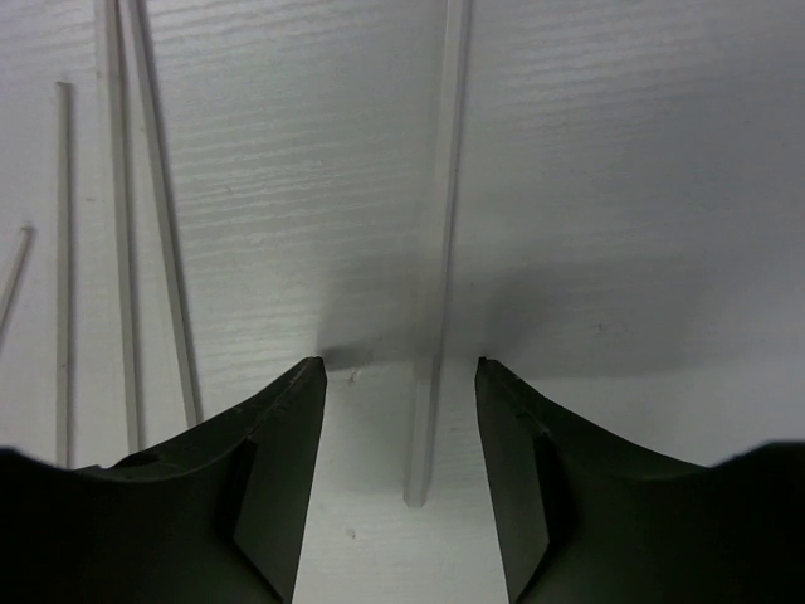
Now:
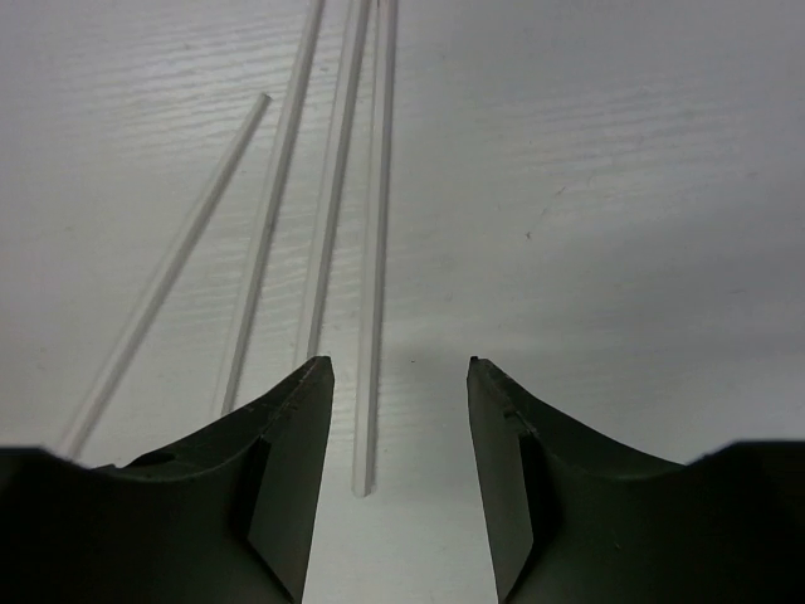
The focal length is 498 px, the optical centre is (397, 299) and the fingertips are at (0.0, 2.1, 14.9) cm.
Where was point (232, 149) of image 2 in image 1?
[5, 282]
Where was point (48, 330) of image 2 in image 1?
out of view
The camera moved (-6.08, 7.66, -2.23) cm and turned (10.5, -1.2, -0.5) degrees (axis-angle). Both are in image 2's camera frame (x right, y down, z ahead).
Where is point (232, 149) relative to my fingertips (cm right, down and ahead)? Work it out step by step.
In image 1: (5, 282)
Lens distortion: small
With the camera's turn undone = (5, 282) rotated by (-10.5, 1.2, 0.5) degrees = (18, 370)
Shift in y = 370 - 149 = 221 px
Pixels from centre = 370 - 299 = 71 px
Depth = (focal length · move down - pixels from centre · move ahead) / shift = (498 · 7.66 - 71 · (-2.23)) / 221 = (3814.68 - (-158.33)) / 221 = 3973.01 / 221 = 18.0 cm
Right of the camera ≈ -6.1 cm
Down from the camera ≈ -5.5 cm
Offset = (right, down, depth) - fingertips = (-6.1, -5.5, 18.0) - (0.0, 2.1, 14.9) = (-6.1, -7.6, 3.1) cm
Between the fingers? no
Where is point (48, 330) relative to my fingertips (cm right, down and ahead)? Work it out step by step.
In image 1: out of view, so can't triangulate
Depth ≈ 20.2 cm
Right of the camera ≈ -14.4 cm
Down from the camera ≈ 1.2 cm
Offset = (right, down, depth) - fingertips = (-14.4, 1.2, 20.2) - (0.0, 2.1, 14.9) = (-14.4, -0.9, 5.3) cm
Between the fingers? no
